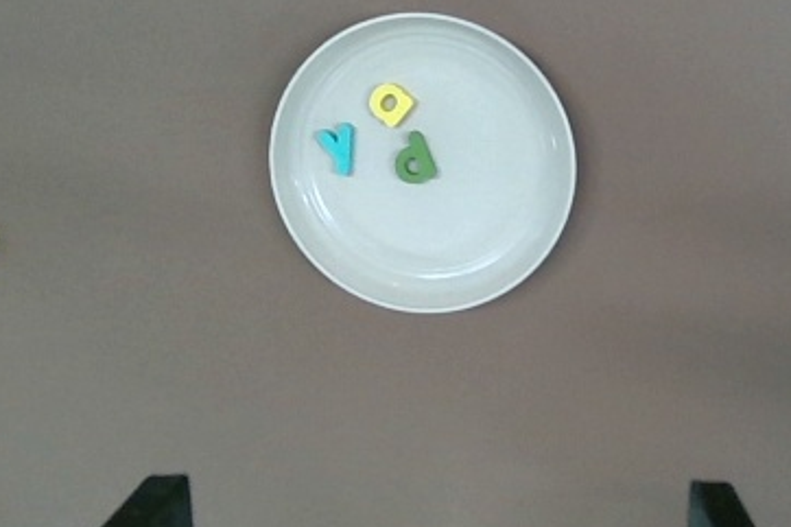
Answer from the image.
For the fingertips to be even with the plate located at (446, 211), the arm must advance 41 cm.
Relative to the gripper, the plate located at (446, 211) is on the left.
